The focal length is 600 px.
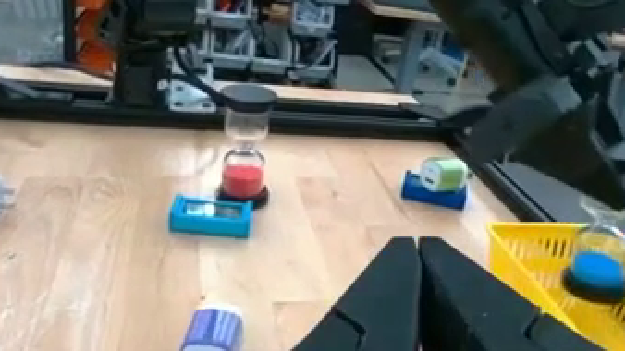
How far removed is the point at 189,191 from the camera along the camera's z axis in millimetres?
543

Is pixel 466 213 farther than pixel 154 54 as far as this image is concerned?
No

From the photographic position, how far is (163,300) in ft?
1.326

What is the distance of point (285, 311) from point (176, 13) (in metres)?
0.352

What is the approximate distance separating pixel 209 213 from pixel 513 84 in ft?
0.837

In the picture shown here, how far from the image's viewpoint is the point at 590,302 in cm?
40.1

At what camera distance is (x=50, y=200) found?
502 millimetres

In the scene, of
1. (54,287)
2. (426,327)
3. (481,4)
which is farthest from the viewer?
(54,287)

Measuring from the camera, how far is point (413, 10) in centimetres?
209.8

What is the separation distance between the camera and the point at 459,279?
3.32 inches

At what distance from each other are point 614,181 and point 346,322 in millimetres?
331

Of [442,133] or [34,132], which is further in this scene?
[442,133]

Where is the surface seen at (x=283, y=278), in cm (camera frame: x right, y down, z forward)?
(-2.0, 7.4, 44.0)

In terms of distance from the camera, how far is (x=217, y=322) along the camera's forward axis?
34.3cm

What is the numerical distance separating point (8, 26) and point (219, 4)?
5.838ft

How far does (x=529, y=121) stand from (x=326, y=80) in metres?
1.966

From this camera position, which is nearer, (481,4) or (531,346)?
(531,346)

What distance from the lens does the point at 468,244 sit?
514 mm

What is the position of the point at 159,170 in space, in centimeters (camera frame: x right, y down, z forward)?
(-14.1, -0.5, 57.4)

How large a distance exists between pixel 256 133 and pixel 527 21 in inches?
9.81

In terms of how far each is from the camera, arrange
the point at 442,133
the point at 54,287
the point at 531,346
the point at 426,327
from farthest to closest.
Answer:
the point at 442,133
the point at 54,287
the point at 426,327
the point at 531,346

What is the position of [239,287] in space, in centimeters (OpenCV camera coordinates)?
(-5.0, 7.8, 42.5)

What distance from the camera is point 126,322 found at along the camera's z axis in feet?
1.247
